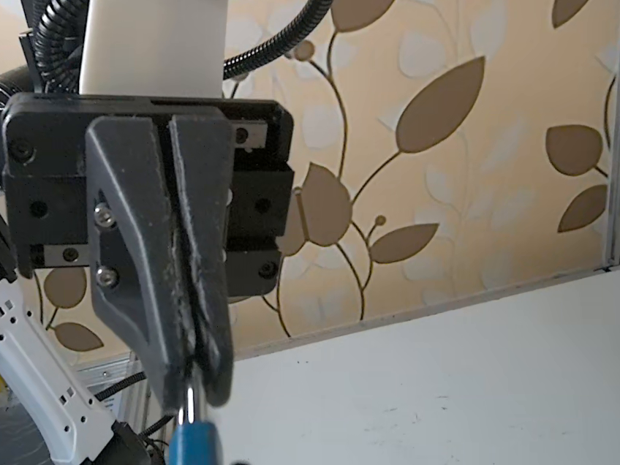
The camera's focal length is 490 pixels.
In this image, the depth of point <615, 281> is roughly 842 mm.
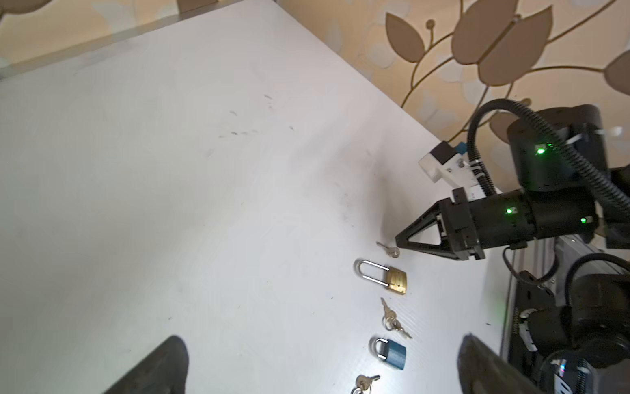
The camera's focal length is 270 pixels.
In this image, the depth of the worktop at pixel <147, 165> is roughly 342 mm.
